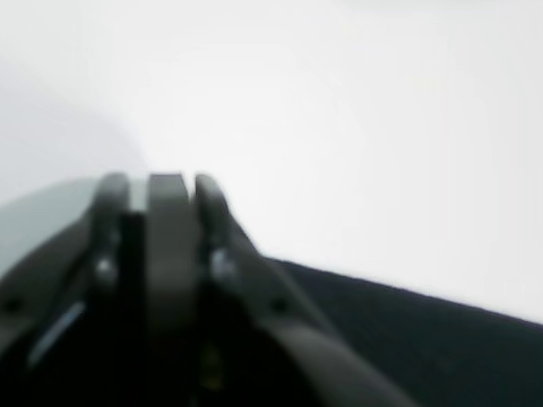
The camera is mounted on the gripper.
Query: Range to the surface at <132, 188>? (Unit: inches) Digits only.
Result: 4.8
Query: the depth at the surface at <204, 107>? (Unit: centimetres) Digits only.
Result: 12.8
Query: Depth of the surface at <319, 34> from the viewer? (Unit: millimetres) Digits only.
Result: 137
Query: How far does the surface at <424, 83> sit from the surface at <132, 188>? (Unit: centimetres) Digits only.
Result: 7.0
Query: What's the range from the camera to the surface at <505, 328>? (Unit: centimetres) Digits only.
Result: 15.7
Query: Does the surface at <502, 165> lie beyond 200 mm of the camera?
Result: no
